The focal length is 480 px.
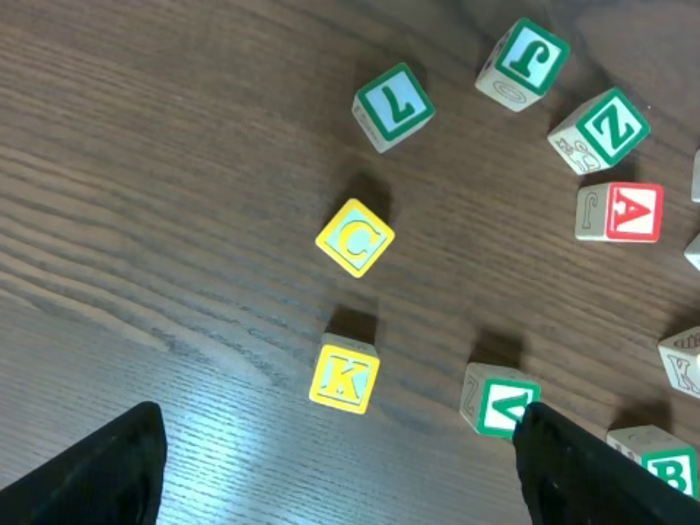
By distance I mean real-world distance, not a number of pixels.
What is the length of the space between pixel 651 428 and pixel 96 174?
1.144ft

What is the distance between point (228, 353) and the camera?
0.872 ft

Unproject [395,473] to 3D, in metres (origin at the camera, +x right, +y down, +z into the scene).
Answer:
(0.027, 0.123, 0.275)

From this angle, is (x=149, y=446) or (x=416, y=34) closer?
(x=149, y=446)

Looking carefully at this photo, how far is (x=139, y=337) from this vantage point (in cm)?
26.2

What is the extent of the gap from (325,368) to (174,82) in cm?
17.6

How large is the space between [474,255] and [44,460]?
0.889 feet

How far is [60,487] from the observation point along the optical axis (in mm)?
62

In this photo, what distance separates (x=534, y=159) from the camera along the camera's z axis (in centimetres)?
27.3

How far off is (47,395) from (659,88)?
0.39 metres

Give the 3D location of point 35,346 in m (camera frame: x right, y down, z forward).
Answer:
(-0.176, 0.047, 0.259)

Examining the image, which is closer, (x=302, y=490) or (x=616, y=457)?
(x=616, y=457)

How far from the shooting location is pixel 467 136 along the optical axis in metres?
0.27

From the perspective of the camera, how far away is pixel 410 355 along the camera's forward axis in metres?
0.27

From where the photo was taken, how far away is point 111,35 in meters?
0.26

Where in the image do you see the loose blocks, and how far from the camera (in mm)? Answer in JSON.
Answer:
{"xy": [356, 241], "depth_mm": 238}

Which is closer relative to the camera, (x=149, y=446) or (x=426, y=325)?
(x=149, y=446)

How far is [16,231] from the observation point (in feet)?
0.84
